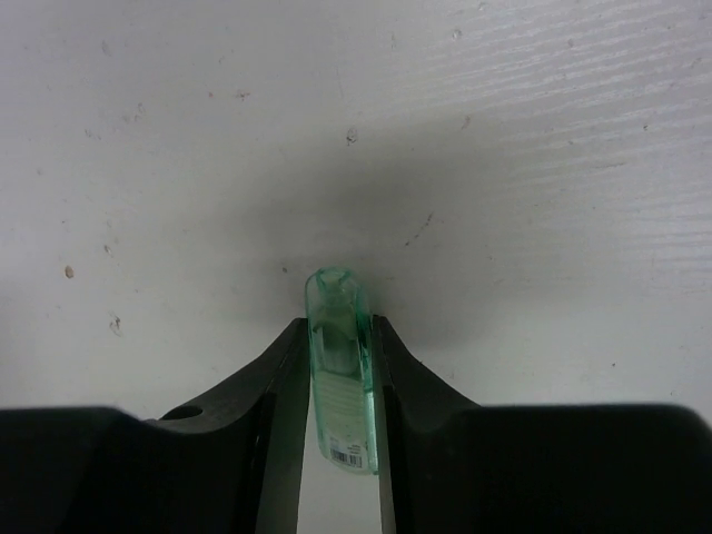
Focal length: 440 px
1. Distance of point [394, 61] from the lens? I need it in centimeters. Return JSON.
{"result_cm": 11.5}
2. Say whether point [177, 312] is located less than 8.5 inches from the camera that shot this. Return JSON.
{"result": true}
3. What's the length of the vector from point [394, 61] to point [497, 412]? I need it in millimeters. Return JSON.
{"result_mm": 105}
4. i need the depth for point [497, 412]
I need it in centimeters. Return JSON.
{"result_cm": 3.3}
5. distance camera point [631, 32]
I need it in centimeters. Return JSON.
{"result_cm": 10.2}
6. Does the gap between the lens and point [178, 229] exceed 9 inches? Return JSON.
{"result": false}
